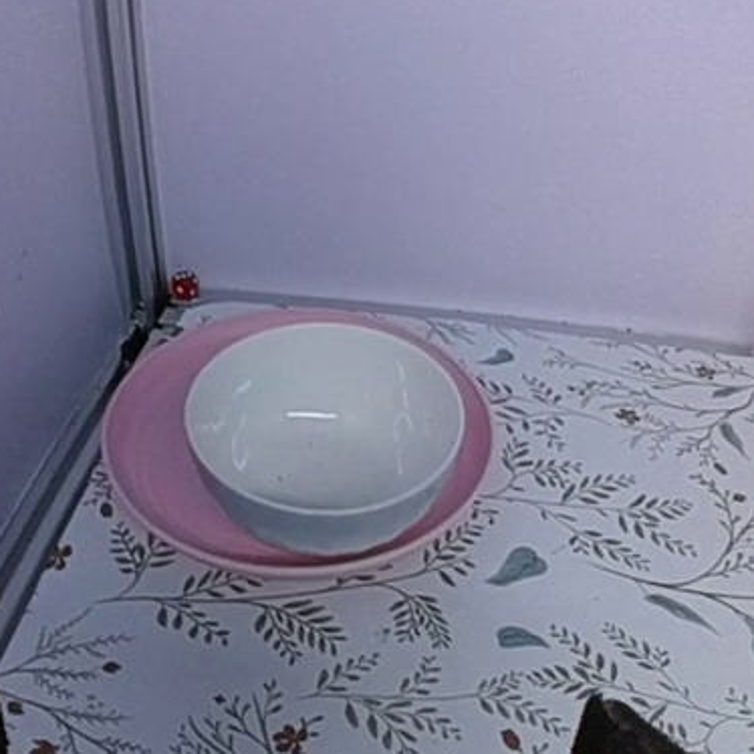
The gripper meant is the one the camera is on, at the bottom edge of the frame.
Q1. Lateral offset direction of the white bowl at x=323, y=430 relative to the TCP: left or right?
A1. right

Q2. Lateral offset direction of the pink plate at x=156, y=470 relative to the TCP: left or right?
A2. left

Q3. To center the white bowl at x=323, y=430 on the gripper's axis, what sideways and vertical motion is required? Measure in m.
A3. right by 0.015, down by 0.067

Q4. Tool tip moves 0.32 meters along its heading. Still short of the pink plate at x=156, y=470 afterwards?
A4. No

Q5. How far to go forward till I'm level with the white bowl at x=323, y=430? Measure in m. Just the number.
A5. 0.228

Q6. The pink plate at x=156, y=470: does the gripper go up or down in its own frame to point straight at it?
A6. down

